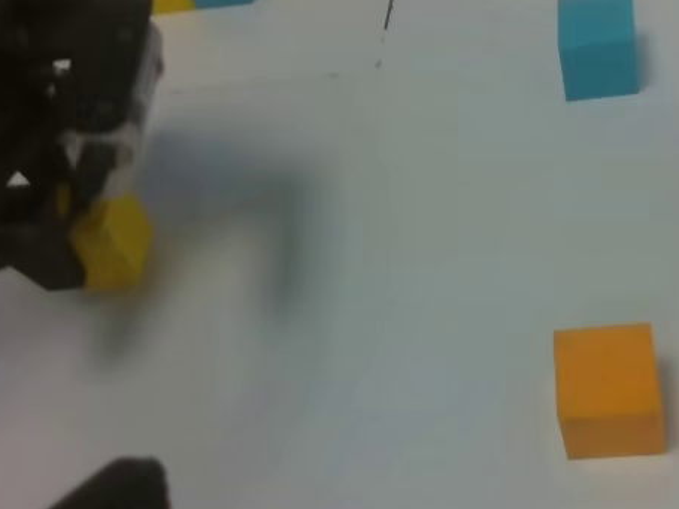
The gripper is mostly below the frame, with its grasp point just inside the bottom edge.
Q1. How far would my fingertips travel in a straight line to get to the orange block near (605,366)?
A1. approximately 246 millimeters

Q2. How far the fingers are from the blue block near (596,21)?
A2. approximately 397 millimeters

